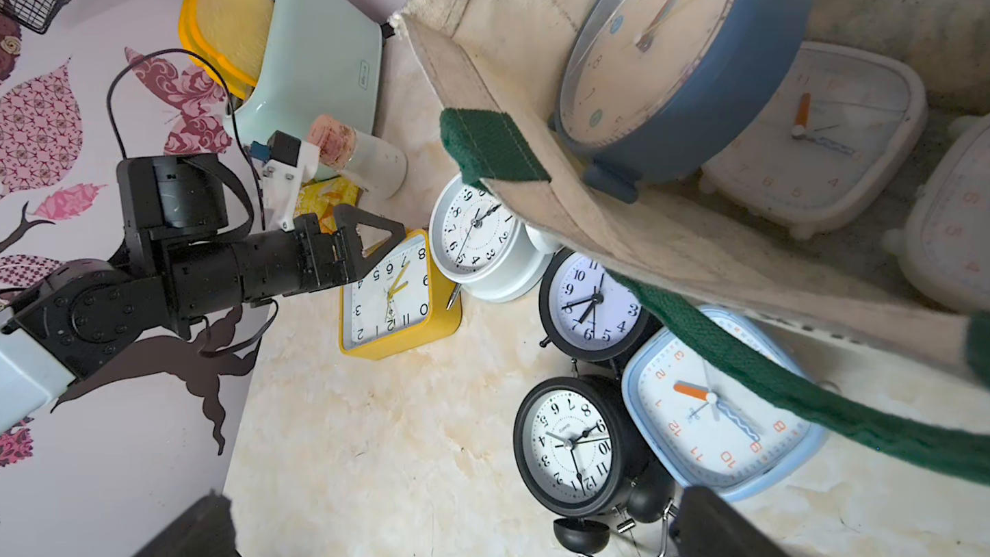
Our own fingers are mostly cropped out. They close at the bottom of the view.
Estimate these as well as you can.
* **sideways offset of the yellow clock from fingertips:** Left by 6.6 centimeters.
* **approach-axis distance from the fingertips to the yellow clock:** 34.9 centimeters.
